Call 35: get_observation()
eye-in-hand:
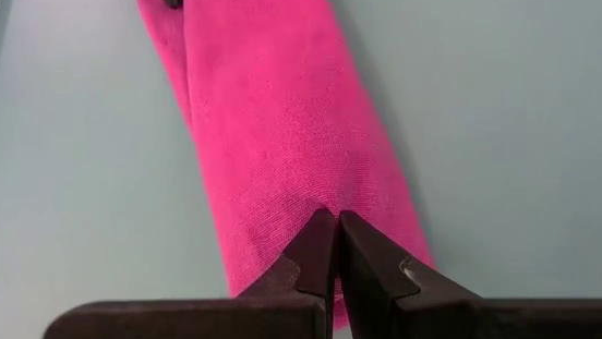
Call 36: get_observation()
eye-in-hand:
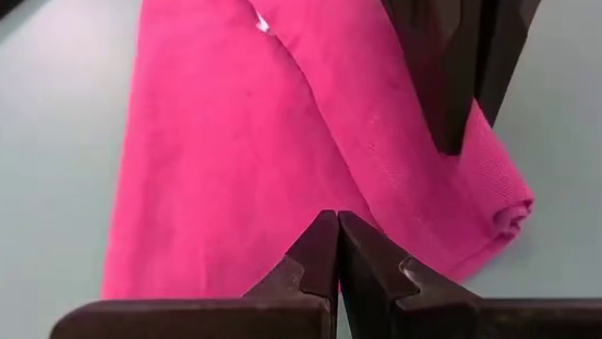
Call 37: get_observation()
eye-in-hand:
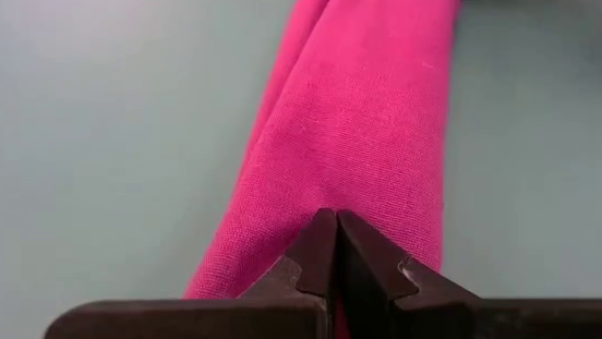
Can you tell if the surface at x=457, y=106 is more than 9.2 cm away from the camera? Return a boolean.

True

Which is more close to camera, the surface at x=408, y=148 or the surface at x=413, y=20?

The surface at x=408, y=148.

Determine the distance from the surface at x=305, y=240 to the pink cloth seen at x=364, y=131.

Approximately 5.3 cm.

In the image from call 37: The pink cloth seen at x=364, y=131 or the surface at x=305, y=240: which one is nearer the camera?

The surface at x=305, y=240.

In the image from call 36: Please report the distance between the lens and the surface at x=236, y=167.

Approximately 17.6 cm.

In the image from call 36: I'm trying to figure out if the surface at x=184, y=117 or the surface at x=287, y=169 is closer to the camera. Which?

The surface at x=287, y=169.

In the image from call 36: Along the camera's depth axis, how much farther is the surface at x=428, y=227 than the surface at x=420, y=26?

Approximately 3.1 cm.

